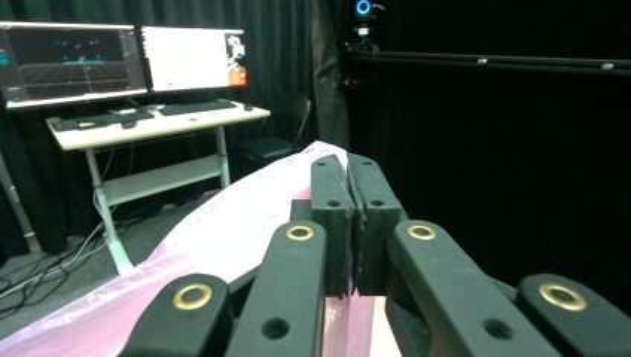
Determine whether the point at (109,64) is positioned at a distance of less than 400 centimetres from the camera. Yes
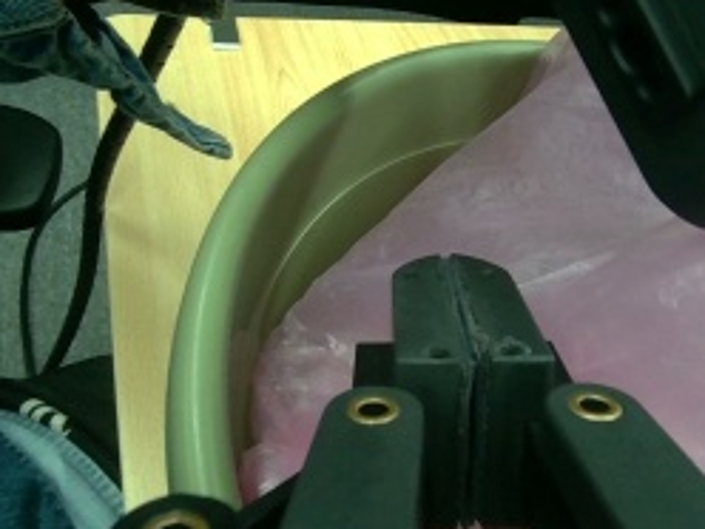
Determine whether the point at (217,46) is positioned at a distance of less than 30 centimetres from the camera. No
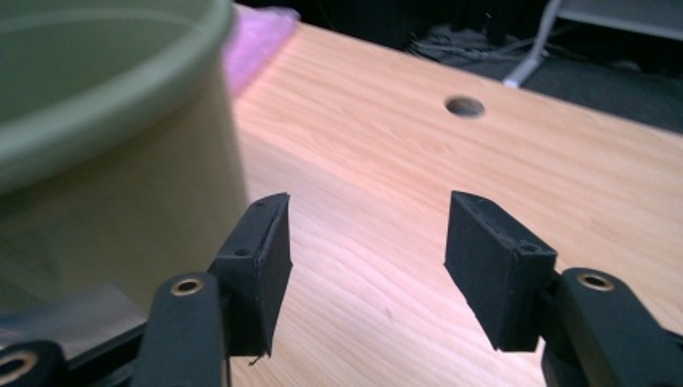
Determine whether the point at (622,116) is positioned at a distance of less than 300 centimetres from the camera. Yes
